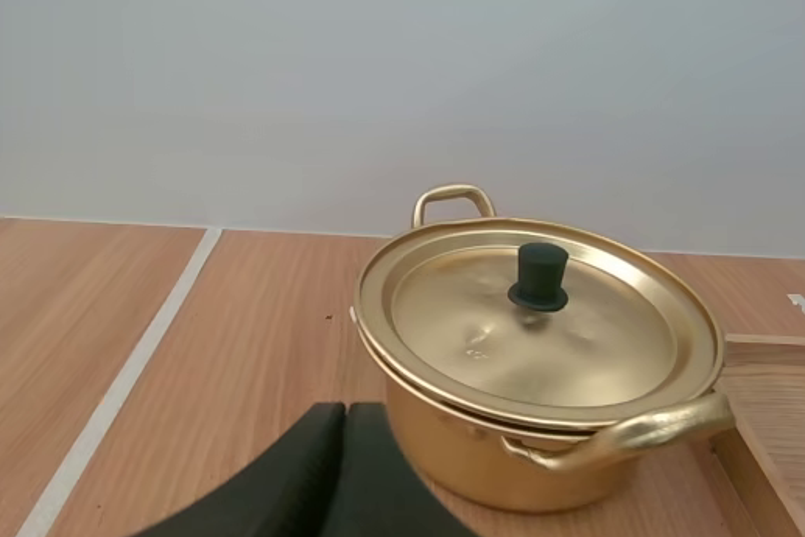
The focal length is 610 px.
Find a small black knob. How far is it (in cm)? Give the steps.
Location: (536, 291)
Endpoints: (537, 243), (537, 310)
Apparent span = 310 − 243 = 67 px
Real span ≈ 3.0 cm
Distance from the camera = focal length × real span ÷ apparent span = 610 × 3.0 ÷ 67 = 27.3 cm
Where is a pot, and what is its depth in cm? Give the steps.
Location: (544, 354)
Endpoints: (355, 297), (709, 435)
Apparent span = √((709 − 355)² + (435 − 297)²) = 380 px
Real span ≈ 15.6 cm
Distance from the camera = focal length × real span ÷ apparent span = 610 × 15.6 ÷ 380 = 25.0 cm
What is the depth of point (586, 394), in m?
0.237
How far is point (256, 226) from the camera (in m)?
0.490
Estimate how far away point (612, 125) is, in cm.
44.6
